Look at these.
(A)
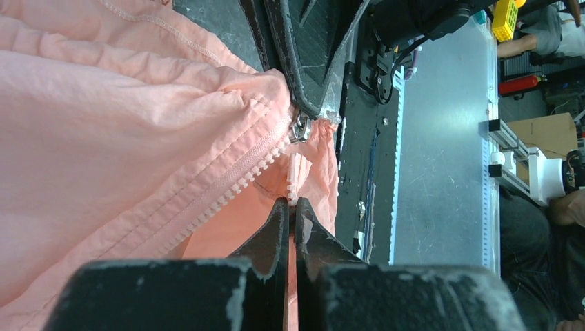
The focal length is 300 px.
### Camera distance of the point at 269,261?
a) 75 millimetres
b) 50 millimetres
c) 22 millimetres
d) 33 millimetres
a

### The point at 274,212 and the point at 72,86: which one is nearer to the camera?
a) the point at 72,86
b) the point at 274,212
b

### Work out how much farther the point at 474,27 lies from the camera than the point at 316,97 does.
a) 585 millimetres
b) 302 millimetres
a

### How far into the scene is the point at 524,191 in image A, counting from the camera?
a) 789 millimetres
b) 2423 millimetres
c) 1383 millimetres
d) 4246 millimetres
a

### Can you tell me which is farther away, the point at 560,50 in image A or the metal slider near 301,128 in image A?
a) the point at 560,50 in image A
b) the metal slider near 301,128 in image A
a

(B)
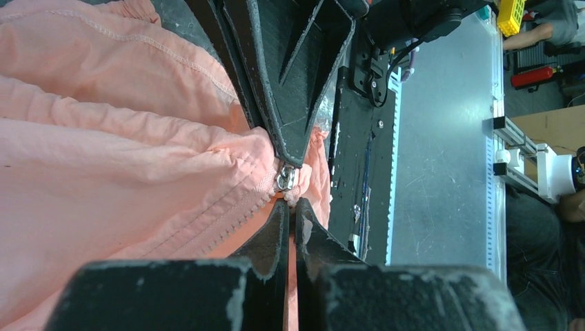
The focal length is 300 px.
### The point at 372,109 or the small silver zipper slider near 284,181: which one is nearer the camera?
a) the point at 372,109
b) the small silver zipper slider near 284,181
b

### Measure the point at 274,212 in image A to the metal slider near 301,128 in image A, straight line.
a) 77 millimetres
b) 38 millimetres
b

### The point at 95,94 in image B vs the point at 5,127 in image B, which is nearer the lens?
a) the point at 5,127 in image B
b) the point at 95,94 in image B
a

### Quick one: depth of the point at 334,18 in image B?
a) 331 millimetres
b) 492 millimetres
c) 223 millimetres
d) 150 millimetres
d

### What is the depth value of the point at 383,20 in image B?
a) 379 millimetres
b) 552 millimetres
a

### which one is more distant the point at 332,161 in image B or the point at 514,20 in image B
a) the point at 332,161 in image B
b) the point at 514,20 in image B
b

